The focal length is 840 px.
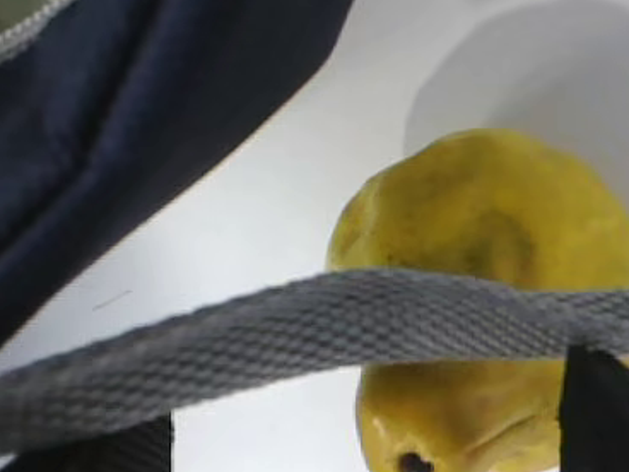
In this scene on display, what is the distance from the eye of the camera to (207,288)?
0.851ft

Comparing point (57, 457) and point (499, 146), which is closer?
point (57, 457)

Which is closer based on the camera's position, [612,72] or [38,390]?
[38,390]

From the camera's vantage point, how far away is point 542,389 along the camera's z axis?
14.4cm

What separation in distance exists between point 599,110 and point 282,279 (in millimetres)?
101

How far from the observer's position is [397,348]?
10.9 centimetres

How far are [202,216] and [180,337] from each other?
16.2 centimetres

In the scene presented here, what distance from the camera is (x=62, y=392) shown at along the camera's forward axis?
9.4cm

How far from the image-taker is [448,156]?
0.557 feet

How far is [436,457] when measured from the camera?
133 millimetres

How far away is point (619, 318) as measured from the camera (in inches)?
4.52

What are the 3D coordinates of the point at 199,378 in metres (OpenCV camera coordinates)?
(-0.013, 0.017, 0.099)

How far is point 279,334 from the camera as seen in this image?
0.335ft

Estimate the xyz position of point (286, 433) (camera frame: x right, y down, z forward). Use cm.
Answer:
(-0.8, 5.9, 25.1)

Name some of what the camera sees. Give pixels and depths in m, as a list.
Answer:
- grey bag handle (383, 325): 0.107 m

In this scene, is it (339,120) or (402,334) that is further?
(339,120)

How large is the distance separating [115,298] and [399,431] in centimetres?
16.1

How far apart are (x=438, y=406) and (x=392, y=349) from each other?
0.03 m
